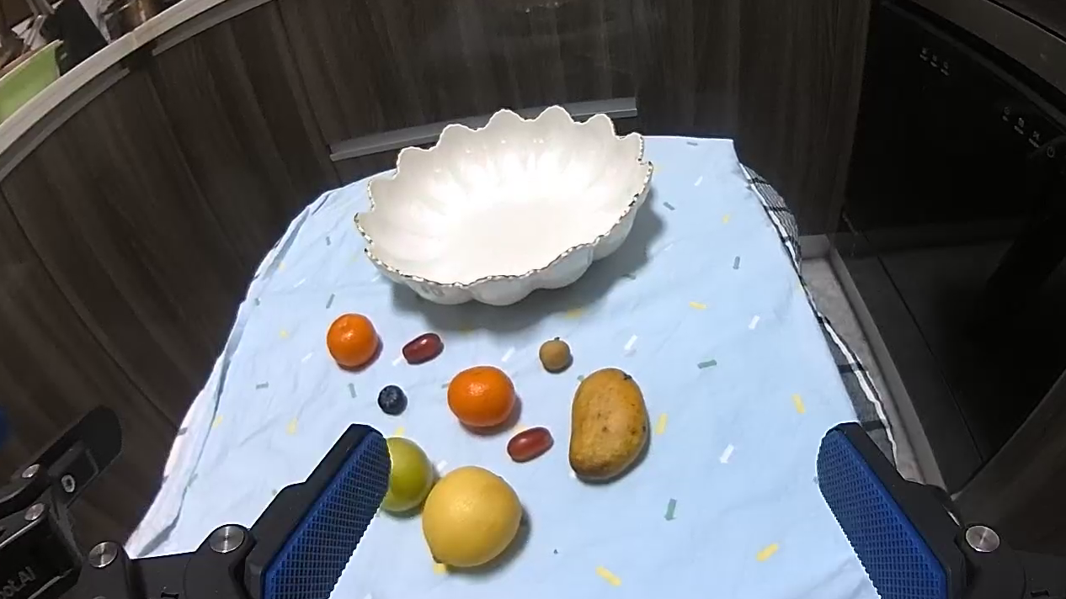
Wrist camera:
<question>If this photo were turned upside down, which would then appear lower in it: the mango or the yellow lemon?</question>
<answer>The mango.</answer>
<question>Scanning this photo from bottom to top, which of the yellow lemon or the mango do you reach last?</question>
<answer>The mango.</answer>
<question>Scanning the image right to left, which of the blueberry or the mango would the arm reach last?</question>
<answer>The blueberry.</answer>
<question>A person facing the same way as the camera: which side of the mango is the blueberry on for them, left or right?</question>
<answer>Left.</answer>
